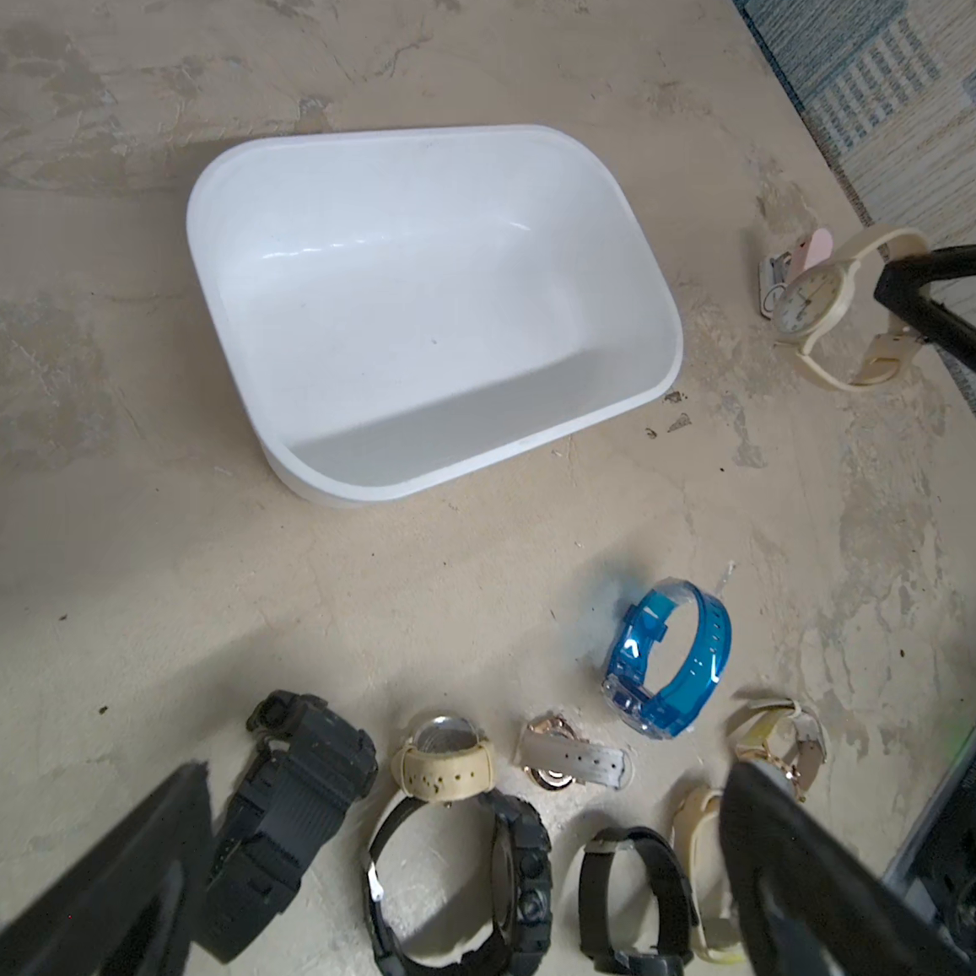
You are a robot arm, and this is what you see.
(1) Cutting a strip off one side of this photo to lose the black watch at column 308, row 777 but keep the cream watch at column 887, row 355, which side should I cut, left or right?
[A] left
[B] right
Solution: A
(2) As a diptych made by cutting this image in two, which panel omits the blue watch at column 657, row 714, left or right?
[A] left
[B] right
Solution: A
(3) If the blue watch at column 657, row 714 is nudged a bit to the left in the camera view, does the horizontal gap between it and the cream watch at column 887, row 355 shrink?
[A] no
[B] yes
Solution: A
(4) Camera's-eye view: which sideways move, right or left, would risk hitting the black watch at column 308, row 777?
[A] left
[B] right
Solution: A
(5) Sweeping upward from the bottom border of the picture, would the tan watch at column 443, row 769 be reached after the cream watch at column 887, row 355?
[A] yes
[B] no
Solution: B
